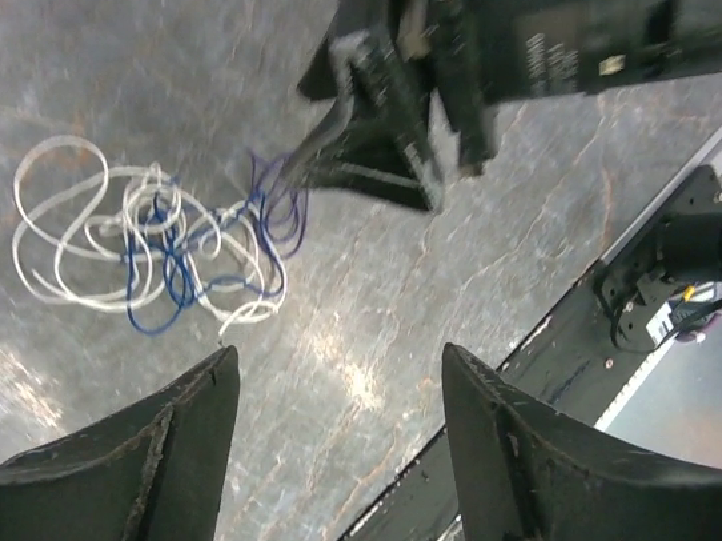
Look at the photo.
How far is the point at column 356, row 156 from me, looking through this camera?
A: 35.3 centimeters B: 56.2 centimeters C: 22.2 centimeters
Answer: C
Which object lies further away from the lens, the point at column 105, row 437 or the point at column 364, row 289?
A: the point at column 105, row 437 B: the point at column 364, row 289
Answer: B
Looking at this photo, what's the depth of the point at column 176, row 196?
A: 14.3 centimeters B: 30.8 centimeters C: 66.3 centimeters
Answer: B
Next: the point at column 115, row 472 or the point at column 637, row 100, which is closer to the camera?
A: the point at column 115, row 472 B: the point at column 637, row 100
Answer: A
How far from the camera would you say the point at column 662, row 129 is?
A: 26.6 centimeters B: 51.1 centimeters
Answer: B
